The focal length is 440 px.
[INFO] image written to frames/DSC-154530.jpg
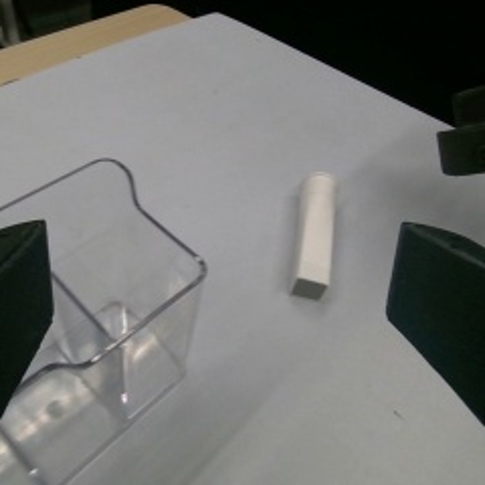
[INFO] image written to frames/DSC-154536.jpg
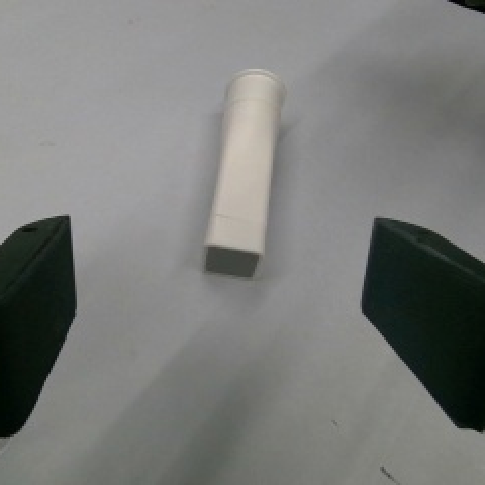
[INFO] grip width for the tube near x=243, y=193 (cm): 2.0
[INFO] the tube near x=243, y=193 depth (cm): 15.6
